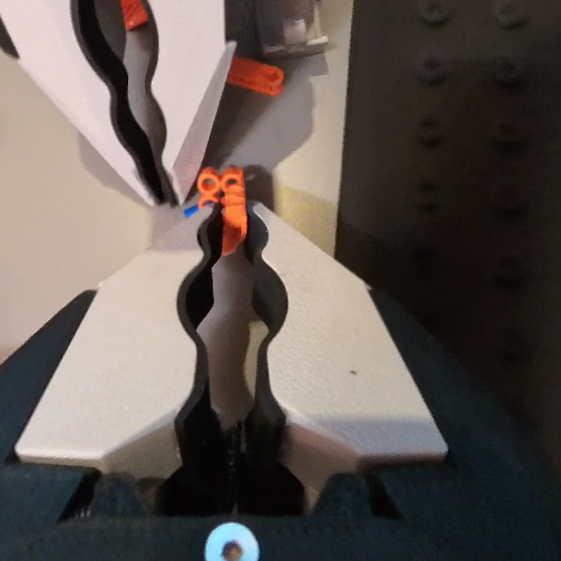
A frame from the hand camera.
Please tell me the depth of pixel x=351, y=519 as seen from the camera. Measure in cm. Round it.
6 centimeters
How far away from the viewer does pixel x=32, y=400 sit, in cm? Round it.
7 centimeters
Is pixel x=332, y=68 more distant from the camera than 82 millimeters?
Yes
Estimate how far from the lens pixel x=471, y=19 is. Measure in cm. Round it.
15 centimeters
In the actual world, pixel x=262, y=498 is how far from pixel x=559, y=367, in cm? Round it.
10 centimeters
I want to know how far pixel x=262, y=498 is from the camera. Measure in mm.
150 millimeters
